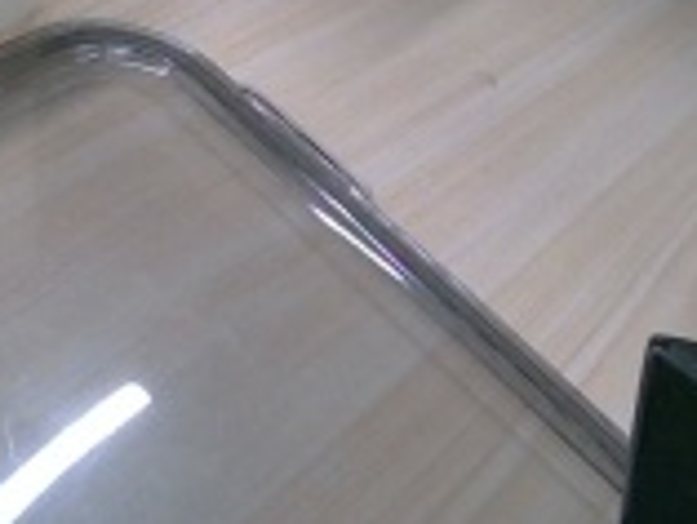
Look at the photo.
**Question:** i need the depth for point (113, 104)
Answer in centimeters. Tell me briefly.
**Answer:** Somewhere near 21.0 cm.

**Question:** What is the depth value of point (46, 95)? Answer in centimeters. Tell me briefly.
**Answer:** 20.4 cm or so.

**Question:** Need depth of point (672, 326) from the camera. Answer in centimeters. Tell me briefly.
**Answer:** Looks like 23.8 cm.

